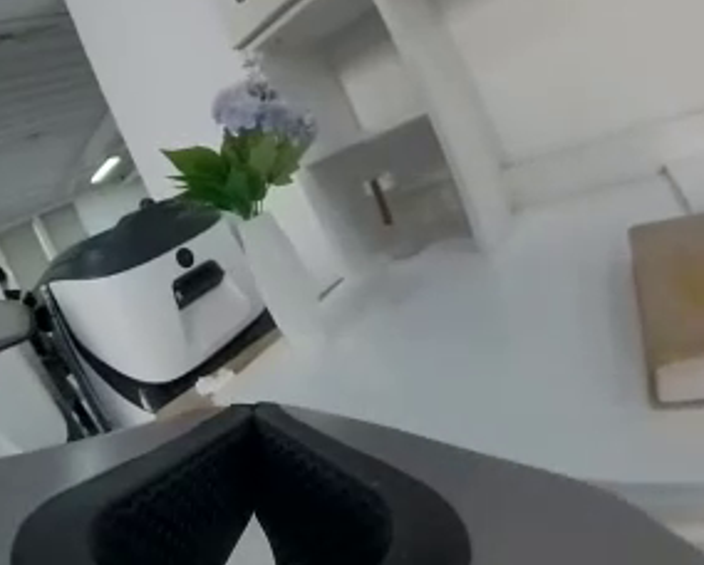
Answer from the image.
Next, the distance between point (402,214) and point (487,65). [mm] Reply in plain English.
I get 332 millimetres.
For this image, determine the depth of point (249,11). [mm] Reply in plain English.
I'd say 530 millimetres.
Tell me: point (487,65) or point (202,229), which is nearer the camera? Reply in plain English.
The closer one is point (487,65).
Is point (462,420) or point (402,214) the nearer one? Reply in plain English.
Going with point (462,420).
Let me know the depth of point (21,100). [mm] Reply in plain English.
Point (21,100) sits about 1915 millimetres away.
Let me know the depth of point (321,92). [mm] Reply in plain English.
Approximately 727 millimetres.
